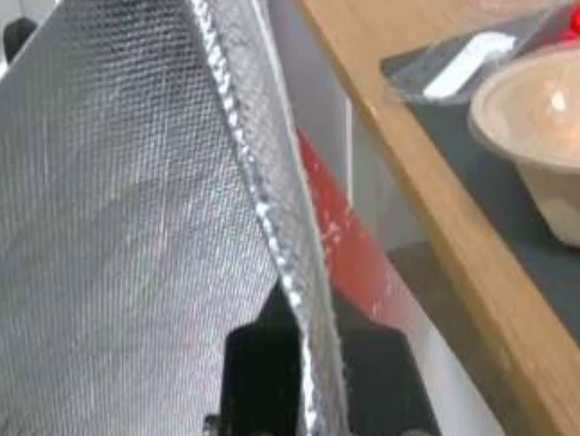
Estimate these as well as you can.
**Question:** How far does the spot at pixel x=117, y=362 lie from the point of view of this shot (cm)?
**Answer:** 17 centimetres from the camera.

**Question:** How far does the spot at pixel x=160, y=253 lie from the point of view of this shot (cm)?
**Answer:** 17 centimetres from the camera.

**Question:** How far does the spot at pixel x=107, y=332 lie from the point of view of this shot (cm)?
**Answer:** 17 centimetres from the camera.

